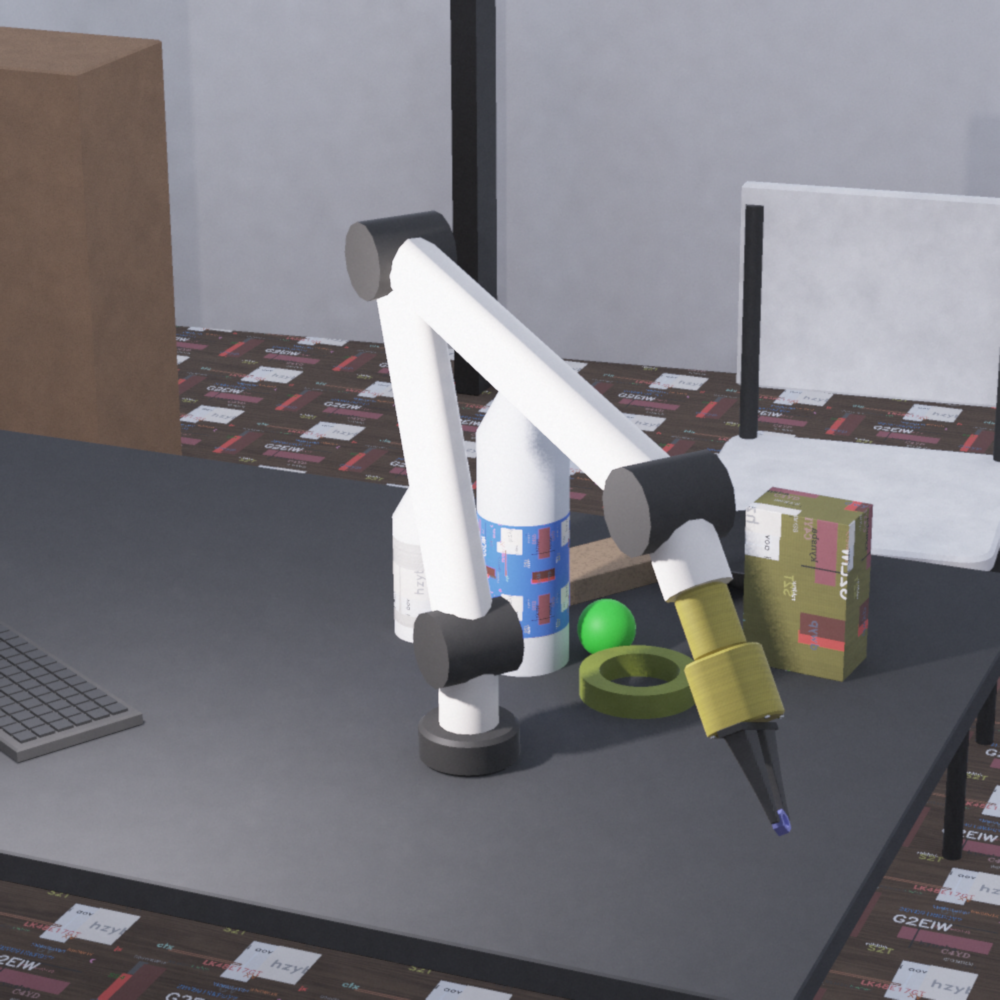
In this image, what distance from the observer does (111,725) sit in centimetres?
257.1

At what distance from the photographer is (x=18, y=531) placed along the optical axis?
3046mm

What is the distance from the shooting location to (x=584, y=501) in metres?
5.258

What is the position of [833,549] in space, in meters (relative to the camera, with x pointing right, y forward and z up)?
(0.312, 2.633, -0.046)

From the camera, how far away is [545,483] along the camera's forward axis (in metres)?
2.624

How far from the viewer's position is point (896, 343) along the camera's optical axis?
411.8cm

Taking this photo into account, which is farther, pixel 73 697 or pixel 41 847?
pixel 73 697

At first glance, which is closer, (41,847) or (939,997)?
(41,847)

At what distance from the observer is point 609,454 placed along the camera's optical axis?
7.063ft

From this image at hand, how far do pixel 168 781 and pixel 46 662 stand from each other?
26.0 centimetres

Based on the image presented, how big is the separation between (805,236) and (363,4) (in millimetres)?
2051

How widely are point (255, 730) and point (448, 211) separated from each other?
352.7 cm

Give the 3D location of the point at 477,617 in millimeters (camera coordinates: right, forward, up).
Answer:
(-20, 2466, -103)

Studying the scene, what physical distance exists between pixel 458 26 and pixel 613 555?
2839 mm

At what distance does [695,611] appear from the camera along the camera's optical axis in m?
2.091

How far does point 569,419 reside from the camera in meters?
2.199

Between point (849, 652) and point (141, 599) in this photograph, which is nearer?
point (849, 652)
